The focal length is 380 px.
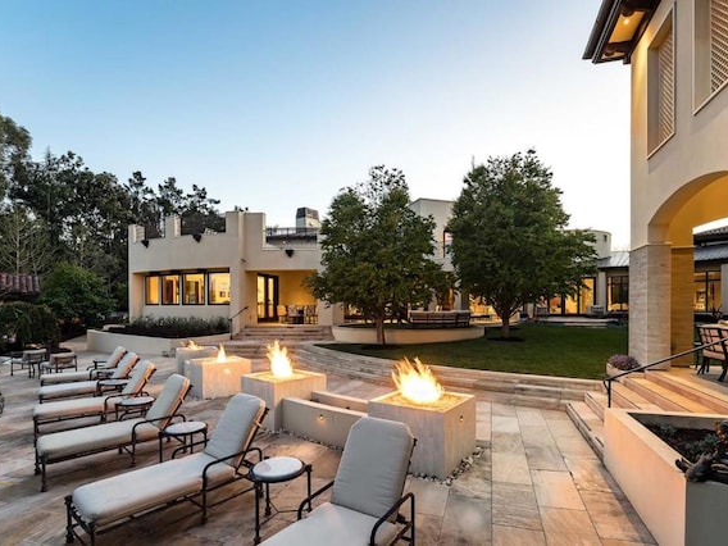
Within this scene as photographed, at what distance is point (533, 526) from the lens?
3.62m

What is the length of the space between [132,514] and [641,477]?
15.8 feet

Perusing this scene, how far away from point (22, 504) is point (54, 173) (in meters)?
38.0

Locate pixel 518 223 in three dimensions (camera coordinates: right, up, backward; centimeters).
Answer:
(608, 194, -1471)

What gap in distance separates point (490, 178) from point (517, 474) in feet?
42.5

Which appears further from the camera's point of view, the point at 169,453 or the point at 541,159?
the point at 541,159

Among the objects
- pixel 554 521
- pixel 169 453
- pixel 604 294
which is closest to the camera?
pixel 554 521

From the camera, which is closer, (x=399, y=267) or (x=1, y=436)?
(x=1, y=436)

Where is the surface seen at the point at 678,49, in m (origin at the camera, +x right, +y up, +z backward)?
(5.85, 4.16, -6.81)

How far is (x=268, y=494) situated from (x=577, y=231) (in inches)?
607

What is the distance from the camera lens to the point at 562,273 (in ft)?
47.0

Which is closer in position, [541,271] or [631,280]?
[631,280]

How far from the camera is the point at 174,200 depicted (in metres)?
44.7

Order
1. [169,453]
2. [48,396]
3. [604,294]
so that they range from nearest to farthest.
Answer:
[169,453]
[48,396]
[604,294]

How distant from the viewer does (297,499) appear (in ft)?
14.1

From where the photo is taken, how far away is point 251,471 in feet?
12.0

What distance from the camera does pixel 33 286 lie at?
1634 centimetres

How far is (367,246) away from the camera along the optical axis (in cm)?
1379

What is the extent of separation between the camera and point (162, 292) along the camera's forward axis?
21.9 m

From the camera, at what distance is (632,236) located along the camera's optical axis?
894 cm

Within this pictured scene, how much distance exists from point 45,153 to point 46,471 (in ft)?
125

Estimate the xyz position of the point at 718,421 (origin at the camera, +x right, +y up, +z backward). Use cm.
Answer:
(426, -178, -438)

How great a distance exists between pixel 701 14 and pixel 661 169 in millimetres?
2663
